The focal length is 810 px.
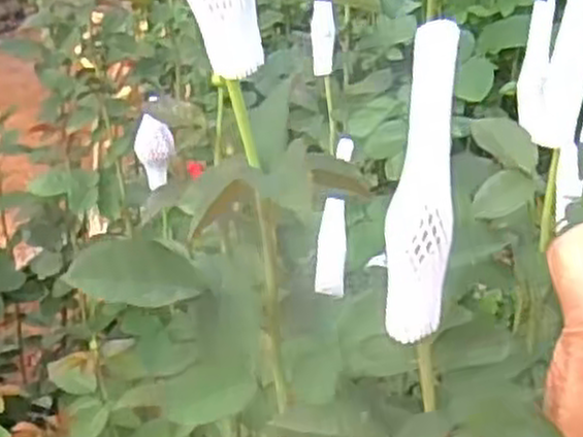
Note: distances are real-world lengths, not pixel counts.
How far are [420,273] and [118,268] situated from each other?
0.125m

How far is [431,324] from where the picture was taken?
10.11 inches

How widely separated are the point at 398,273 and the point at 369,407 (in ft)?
0.265

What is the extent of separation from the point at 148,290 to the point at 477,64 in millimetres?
400

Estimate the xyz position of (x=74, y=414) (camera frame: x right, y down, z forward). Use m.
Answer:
(-0.172, 0.156, 0.647)

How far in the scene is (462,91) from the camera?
0.638m

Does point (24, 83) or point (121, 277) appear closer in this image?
point (121, 277)

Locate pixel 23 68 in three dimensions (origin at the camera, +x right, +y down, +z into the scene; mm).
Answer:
(-398, -223, 1216)

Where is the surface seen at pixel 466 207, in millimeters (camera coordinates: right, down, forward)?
(92, -6, 419)

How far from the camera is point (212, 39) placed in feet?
0.967

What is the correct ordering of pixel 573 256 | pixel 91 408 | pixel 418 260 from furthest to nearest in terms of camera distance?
pixel 91 408, pixel 573 256, pixel 418 260

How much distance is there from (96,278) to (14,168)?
40.08 inches

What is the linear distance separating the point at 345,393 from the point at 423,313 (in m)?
0.078

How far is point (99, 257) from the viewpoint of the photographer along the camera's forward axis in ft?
1.035

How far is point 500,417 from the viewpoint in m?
0.257

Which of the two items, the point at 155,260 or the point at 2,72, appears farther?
the point at 2,72

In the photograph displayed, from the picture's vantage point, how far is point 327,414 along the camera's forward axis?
1.039ft

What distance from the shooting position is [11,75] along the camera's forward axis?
3.975 feet

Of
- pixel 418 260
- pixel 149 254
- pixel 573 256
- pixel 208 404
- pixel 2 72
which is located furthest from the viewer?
pixel 2 72

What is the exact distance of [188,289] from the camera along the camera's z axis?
1.070 ft

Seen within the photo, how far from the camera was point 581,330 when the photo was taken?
0.903ft

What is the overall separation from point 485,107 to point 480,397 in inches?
16.01

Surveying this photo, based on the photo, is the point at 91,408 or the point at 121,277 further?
the point at 91,408
